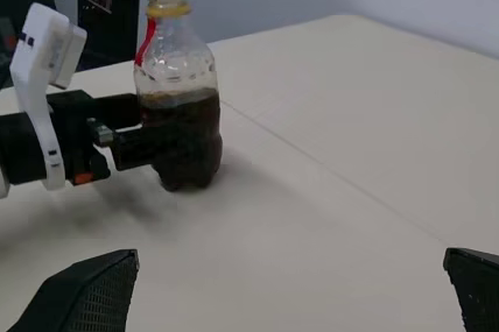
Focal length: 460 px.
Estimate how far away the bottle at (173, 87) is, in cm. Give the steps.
Actual span ≈ 6.4 cm
Edges: (136, 93), (217, 82)
Span in pixels = √((217 - 136)² + (93 - 82)²) = 82 px
Depth = focal length · actual span / span in pixels = 460 · 6.4 / 82 = 35.9 cm
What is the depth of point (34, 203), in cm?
39.6
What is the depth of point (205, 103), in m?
0.36
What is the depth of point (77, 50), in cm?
30.5
